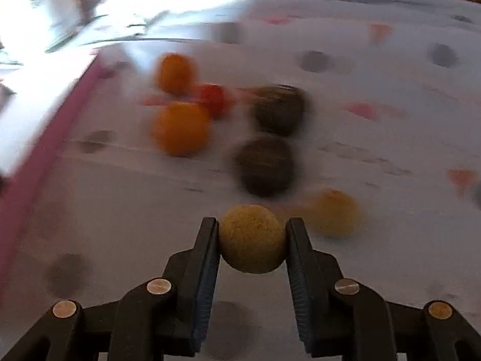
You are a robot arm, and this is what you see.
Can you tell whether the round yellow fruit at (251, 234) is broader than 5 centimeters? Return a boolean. false
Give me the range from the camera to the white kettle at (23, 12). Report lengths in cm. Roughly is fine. It's about 37 centimeters away.
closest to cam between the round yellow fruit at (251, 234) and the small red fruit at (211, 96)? the round yellow fruit
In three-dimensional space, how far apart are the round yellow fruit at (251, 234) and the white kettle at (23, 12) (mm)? I get 500 millimeters.
